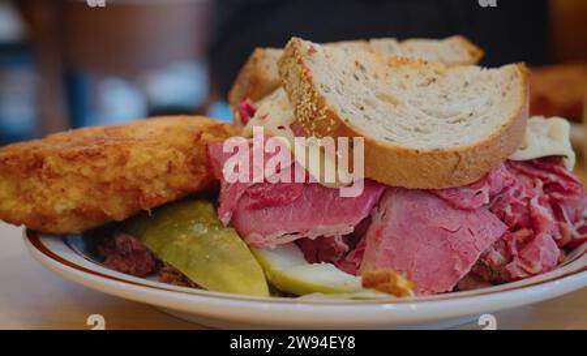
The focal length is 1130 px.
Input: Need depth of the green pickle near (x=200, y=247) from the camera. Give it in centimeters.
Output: Looks like 46.6cm.
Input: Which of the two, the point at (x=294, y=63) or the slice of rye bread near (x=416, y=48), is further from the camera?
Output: The slice of rye bread near (x=416, y=48) is deeper.
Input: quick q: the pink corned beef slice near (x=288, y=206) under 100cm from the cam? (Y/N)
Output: Y
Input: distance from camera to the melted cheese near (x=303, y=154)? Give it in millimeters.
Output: I'd estimate 466mm.
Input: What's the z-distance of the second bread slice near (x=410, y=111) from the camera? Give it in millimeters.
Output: I'd say 504mm.
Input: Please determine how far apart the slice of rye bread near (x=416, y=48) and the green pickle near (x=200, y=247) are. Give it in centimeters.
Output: Straight line: 20.3cm.
